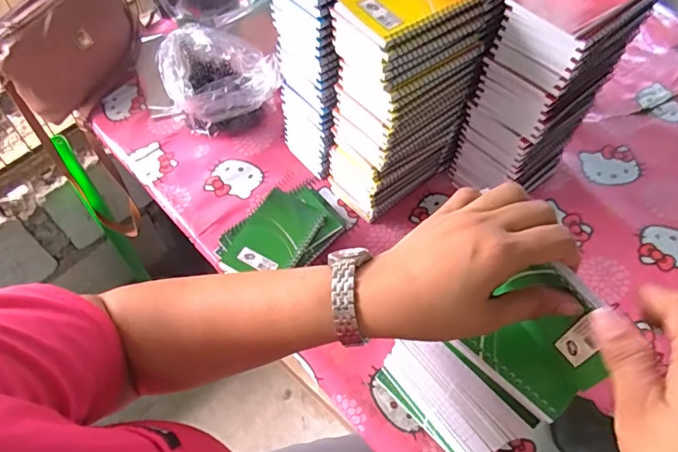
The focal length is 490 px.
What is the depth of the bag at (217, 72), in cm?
77.0
